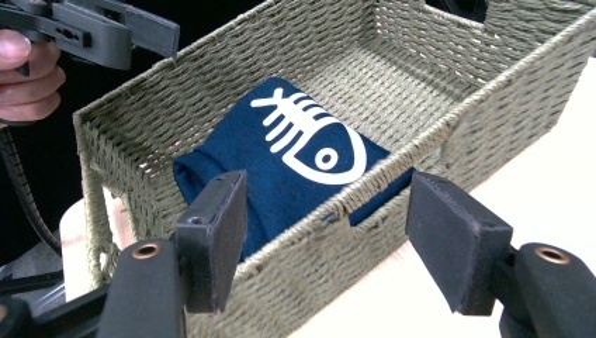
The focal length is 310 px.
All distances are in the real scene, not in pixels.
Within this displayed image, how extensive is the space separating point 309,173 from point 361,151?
5.0cm

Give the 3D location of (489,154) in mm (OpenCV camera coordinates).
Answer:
(156, -12, 246)

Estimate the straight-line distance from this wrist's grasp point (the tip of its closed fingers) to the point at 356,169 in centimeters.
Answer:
15.7

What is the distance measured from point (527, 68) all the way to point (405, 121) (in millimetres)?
146

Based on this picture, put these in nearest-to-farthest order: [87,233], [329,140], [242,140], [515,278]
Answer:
[515,278] → [87,233] → [329,140] → [242,140]

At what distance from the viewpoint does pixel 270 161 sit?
29.3 centimetres

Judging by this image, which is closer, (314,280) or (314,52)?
(314,280)

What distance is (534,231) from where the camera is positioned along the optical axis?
0.243m

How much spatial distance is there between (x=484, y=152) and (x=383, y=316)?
0.150 meters

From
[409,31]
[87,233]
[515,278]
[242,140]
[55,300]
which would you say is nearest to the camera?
[515,278]

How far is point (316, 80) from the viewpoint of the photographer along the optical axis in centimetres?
41.7

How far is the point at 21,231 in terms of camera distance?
3.305 feet

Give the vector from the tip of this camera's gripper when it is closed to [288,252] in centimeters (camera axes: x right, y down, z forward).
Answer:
(-1.4, 4.0, 5.9)

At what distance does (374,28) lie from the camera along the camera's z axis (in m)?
0.435

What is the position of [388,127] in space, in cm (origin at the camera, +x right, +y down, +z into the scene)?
(10.2, -4.6, 34.1)

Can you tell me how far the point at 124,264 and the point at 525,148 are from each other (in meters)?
0.333

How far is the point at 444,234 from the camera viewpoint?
80mm

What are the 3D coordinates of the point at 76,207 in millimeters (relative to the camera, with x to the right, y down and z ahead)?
(-293, 52, 402)

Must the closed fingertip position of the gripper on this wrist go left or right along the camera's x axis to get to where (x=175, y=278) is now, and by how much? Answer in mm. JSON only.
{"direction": "left", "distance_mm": 32}

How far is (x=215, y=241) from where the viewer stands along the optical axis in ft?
0.234

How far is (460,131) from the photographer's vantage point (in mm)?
195

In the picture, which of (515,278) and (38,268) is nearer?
(515,278)

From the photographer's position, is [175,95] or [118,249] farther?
[175,95]

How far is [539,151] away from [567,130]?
37 millimetres

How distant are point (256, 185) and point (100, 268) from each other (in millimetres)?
131

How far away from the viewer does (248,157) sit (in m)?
0.306

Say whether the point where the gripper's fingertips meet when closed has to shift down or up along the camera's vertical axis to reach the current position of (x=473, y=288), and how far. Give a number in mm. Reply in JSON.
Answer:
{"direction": "down", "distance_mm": 21}
